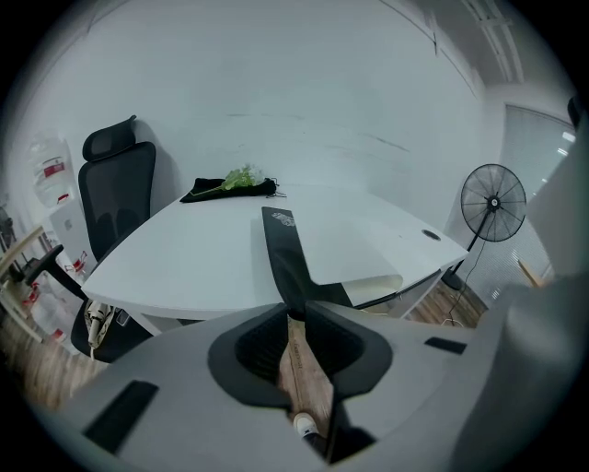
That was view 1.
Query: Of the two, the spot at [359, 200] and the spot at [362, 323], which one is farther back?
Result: spot at [359, 200]
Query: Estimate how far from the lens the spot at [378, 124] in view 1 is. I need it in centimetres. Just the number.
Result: 54.6
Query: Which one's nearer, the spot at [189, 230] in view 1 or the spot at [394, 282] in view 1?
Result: spot at [394, 282] in view 1
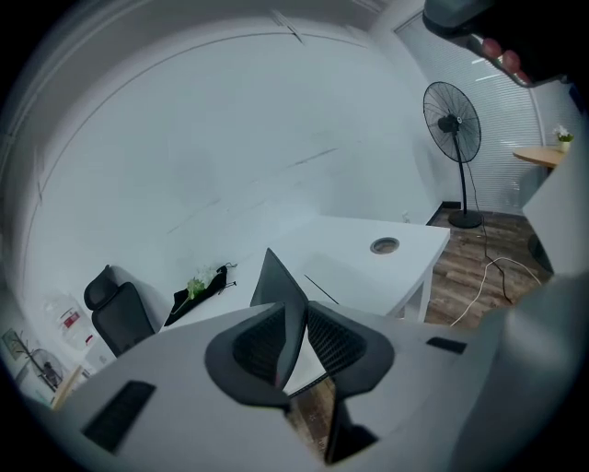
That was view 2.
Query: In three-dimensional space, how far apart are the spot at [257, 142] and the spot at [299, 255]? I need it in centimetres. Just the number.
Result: 56.8
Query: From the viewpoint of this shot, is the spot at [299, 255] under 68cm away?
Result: yes
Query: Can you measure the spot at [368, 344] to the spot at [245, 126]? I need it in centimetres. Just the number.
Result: 81.5
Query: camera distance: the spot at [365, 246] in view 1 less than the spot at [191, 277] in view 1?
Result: no
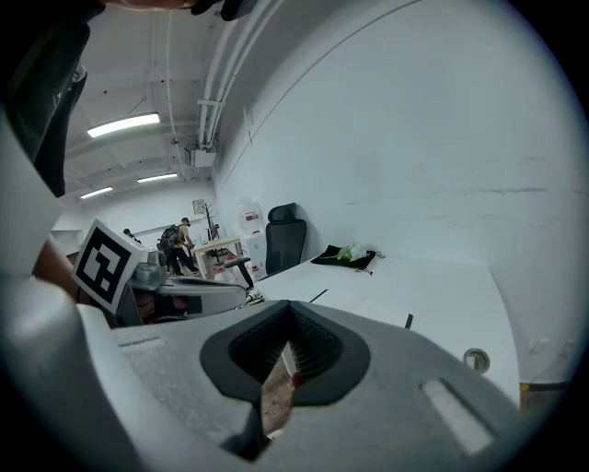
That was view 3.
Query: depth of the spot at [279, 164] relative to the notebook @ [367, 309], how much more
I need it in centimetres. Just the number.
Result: 91.5
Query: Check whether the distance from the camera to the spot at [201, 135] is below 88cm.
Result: no
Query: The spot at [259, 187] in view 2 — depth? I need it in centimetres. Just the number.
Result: 63.1
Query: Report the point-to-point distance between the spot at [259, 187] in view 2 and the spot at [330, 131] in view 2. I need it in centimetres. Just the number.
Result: 54.1
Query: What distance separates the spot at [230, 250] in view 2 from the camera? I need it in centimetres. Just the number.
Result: 63.4
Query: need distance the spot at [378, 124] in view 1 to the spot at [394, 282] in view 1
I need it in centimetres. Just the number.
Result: 80.4
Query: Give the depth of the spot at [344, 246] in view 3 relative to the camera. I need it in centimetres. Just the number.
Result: 88.3
